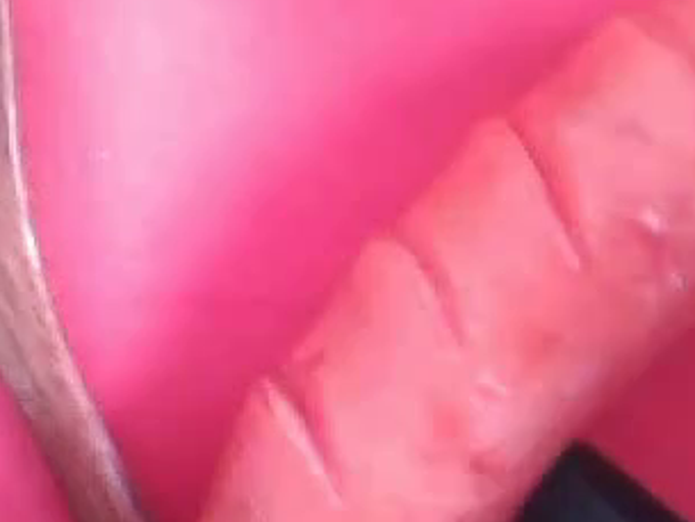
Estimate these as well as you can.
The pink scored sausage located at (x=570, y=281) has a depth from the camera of 101 millimeters.
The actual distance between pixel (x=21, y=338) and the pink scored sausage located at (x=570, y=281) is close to 62 millimeters.
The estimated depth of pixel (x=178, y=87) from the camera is 126 millimeters.
